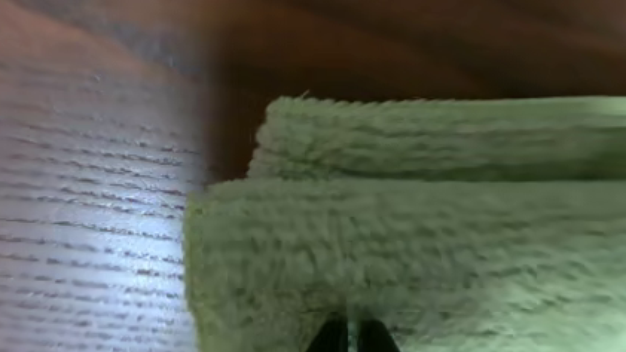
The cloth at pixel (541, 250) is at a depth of 3.8 in.
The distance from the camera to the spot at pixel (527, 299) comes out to 3.8 in.
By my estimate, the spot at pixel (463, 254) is 3.7 in from the camera.
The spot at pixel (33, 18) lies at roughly 3.9 in from the camera.
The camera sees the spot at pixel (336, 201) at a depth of 3.6 in.
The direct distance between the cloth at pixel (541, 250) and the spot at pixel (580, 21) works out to 2.1 in.
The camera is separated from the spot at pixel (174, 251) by 4.5 in.
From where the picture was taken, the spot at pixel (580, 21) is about 4.1 in away.
